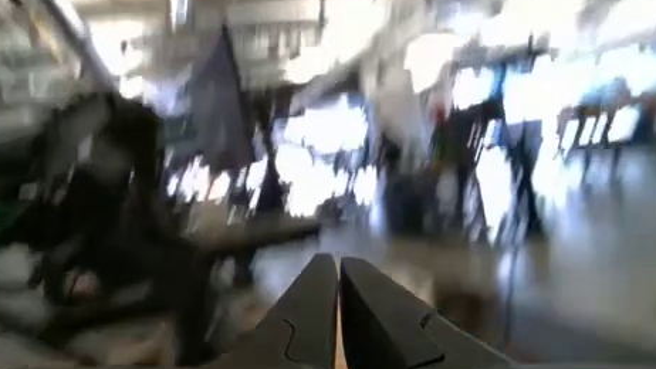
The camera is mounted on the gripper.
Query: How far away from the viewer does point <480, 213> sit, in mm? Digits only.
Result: 4463
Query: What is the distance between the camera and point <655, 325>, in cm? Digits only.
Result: 228.9
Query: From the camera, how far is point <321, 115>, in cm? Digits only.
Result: 495.2
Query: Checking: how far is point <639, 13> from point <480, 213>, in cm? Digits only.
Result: 199.3
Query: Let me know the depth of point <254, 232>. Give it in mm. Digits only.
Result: 1161
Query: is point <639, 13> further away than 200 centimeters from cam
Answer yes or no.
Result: Yes.
